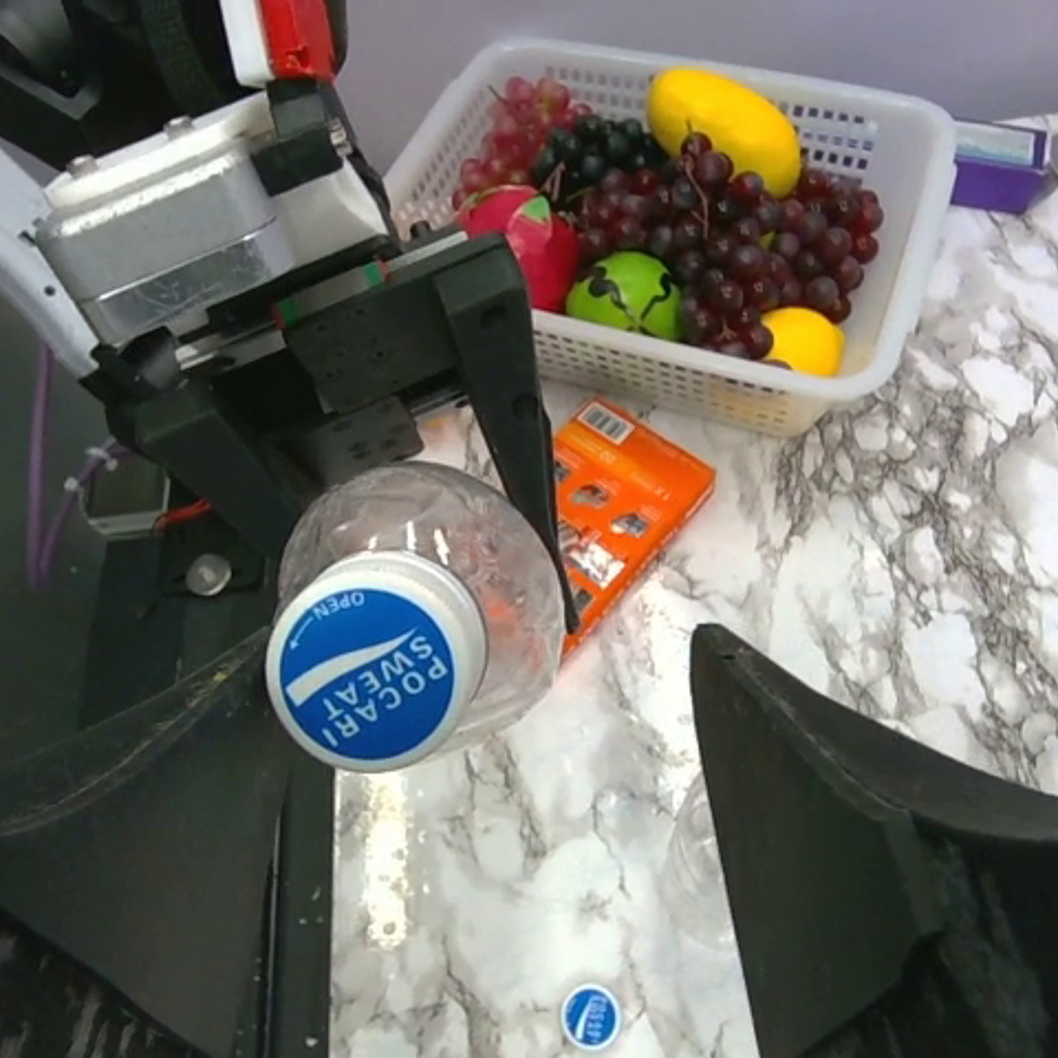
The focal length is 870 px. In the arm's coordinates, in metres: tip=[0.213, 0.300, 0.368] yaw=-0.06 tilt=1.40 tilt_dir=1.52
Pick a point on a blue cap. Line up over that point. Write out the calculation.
Blue cap: at (373, 664)
Where the gripper would land: (492, 648)
Error right in the picture ≈ -0.013 m
Error up in the picture ≈ -0.013 m
Picture right, in the arm's axes = (cos(yaw), sin(yaw)) = (cos(-0.06), sin(-0.06)) = (0.998, -0.060)
Picture up, in the arm's axes = (-sin(yaw), cos(yaw)) = (0.060, 0.998)
Move = error right × picture right + error up × picture up = -0.013 × (0.998, -0.060) + (-0.013) × (0.060, 0.998) = (-0.014, -0.012) m
Target = tip + move = (0.213, 0.300) + (-0.014, -0.012) = (0.199, 0.288) m
Length of the move = √((-0.014)² + (-0.012)²) = 0.018 m
Lined up before moving (within 0.02 m)? 0.018 < 0.02, so yes
